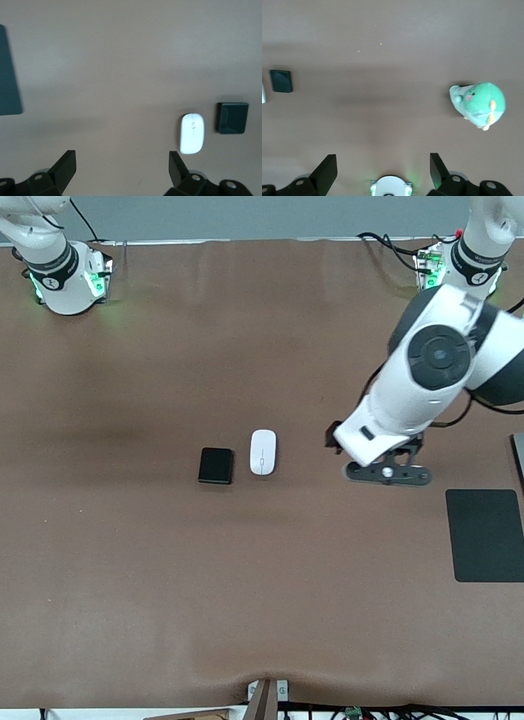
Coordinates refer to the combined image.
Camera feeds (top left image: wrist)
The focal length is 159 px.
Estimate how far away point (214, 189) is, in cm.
10.2
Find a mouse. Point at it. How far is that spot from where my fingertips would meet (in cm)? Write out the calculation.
Where the fingertips would meet: at (122, 159), depth: about 16.4 cm
Mouse: at (192, 133), depth: about 40.3 cm
Ahead = object depth - fingertip depth = 40.3 - 16.4 = 23.9 cm
Right of the fingertips: about 16.3 cm
Down from the fingertips: about 2.4 cm
Straight-line distance = sqrt(ahead^2 + right^2 + down^2) = sqrt(23.9^2 + 16.3^2 + 2.4^2) = 29.0 cm
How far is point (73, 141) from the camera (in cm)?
41.2
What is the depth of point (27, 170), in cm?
42.2
